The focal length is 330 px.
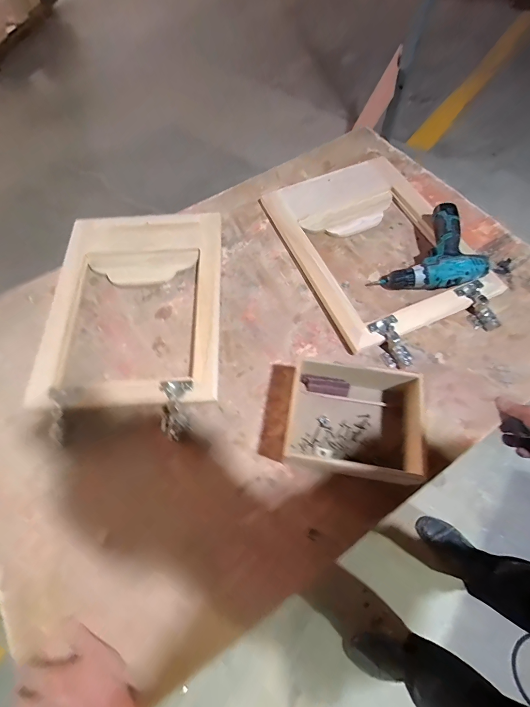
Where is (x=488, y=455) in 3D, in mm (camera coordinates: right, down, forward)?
(855, 388, 1260)

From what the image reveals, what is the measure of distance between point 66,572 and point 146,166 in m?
2.327

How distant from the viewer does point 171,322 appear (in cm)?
70.5

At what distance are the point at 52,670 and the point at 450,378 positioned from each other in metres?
0.772

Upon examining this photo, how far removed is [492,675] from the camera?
3.450 feet

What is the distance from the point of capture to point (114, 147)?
6.924ft

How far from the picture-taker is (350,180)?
2.735 feet

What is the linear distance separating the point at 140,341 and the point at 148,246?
0.791 ft

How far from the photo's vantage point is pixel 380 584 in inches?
46.11

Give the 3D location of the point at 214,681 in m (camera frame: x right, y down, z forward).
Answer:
(-0.156, 1.018, 1.024)

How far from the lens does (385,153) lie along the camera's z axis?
3.013 feet

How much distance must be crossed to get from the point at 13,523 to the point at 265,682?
39.74 inches

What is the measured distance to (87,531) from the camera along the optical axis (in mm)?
529

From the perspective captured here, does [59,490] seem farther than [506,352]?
No

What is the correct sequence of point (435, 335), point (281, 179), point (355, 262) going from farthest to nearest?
point (281, 179), point (355, 262), point (435, 335)

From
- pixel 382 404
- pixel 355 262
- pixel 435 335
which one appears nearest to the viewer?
pixel 382 404

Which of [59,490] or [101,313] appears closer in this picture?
[59,490]

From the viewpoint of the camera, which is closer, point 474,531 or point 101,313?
point 101,313

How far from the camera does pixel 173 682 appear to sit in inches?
17.37

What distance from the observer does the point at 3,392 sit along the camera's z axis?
2.094 feet

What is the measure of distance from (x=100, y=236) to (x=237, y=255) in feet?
1.052

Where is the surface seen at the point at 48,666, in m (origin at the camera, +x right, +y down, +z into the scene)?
(-0.297, 0.430, 0.452)

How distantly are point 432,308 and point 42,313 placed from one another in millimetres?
828
